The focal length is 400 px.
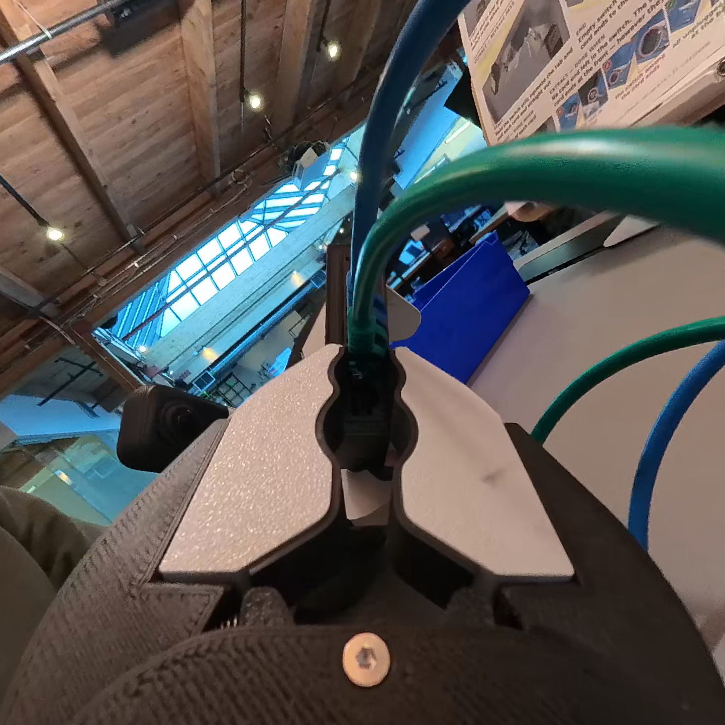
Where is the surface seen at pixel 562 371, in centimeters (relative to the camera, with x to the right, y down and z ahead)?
(17.0, 0.9, 33.9)

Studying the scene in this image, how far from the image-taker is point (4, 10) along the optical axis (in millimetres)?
2186

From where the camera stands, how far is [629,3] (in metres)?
0.351

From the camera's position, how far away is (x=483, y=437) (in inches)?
3.51

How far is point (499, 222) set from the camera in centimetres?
227.4

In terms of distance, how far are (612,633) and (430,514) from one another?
3.0 centimetres

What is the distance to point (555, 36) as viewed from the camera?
1.375 ft

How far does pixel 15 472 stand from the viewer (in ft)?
15.994

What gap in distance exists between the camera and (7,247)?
387.6 cm

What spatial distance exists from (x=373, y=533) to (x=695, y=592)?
195 millimetres

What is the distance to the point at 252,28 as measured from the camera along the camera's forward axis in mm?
4033

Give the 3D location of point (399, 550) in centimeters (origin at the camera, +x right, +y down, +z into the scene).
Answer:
(0.7, 3.6, 7.4)

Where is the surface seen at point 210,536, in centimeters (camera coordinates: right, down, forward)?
(-2.5, 3.0, 6.8)

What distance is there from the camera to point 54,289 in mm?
4865

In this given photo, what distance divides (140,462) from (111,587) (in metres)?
0.161
